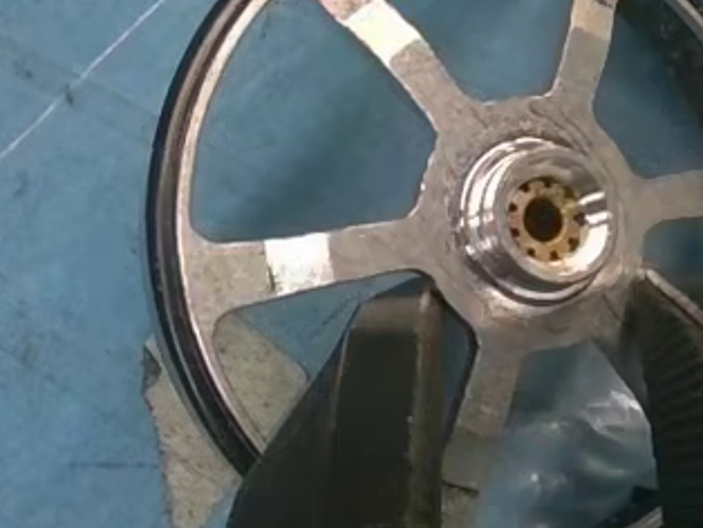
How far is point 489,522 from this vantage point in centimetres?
11.7

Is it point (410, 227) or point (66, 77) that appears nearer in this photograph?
point (410, 227)

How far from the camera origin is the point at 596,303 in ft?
0.324

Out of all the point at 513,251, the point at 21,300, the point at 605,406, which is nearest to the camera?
the point at 513,251

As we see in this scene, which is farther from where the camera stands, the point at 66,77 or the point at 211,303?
the point at 66,77

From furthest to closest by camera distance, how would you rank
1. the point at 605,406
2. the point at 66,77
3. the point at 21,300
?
the point at 66,77, the point at 21,300, the point at 605,406

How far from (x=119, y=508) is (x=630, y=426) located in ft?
0.235

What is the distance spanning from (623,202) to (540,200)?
0.036 ft

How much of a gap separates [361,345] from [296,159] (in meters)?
0.074

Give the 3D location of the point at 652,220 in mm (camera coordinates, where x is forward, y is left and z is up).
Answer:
(102, -36, 5)

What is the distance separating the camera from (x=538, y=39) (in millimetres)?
155

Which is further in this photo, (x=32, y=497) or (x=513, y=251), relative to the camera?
(x=32, y=497)

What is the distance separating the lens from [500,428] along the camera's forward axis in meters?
0.097

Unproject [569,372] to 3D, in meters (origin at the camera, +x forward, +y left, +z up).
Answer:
(0.125, -0.031, -0.016)

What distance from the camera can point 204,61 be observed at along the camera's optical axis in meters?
0.101

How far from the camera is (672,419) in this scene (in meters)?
0.079

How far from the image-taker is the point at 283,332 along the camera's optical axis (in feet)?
0.439

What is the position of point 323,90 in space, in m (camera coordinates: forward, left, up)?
(0.155, 0.005, 0.030)

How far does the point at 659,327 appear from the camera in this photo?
8.5 cm

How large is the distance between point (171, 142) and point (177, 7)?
0.079 m

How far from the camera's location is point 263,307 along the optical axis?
0.445 feet

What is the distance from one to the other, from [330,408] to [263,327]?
0.206ft
